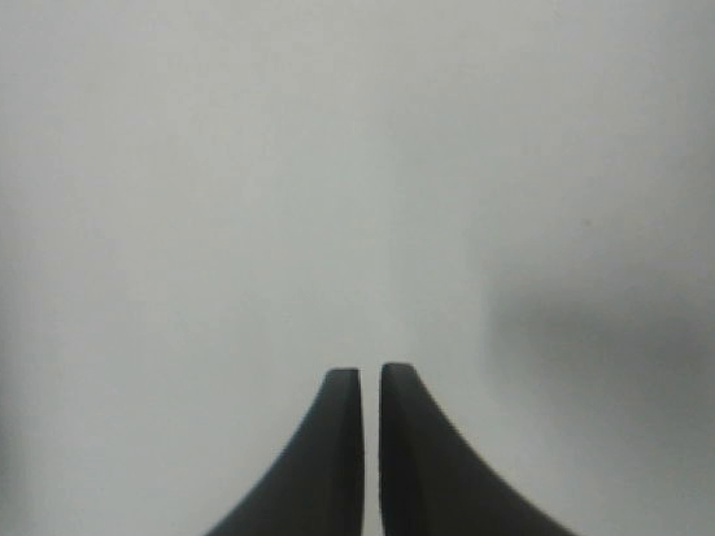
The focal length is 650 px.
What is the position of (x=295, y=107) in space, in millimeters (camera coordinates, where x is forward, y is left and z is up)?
(191, 19, 48)

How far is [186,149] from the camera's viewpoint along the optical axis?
204 millimetres

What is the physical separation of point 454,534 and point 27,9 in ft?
0.76

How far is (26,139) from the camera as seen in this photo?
0.741ft

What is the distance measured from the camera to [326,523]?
0.234 ft

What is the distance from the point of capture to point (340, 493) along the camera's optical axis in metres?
0.08

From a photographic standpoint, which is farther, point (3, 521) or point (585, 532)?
point (3, 521)

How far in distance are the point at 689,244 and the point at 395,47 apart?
9.2 centimetres

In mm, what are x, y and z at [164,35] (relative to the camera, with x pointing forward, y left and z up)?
(207, 62, 75)

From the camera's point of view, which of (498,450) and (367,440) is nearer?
(367,440)

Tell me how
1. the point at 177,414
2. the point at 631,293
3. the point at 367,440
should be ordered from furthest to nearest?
the point at 177,414 → the point at 631,293 → the point at 367,440

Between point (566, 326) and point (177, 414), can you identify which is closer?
point (566, 326)

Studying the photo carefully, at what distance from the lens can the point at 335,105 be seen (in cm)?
18.7

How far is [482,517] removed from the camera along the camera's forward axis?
0.07m

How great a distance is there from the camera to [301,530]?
0.228 ft

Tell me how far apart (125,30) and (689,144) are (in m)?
0.17

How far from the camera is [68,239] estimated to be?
0.22 m

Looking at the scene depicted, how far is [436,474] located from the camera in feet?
0.27

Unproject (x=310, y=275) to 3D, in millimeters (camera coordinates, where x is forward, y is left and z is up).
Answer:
(189, 14, -2)

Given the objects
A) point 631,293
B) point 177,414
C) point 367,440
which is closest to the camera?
point 367,440

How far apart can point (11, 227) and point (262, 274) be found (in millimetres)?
100

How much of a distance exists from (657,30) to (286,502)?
0.476 ft

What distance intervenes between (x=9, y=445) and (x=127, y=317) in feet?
0.22
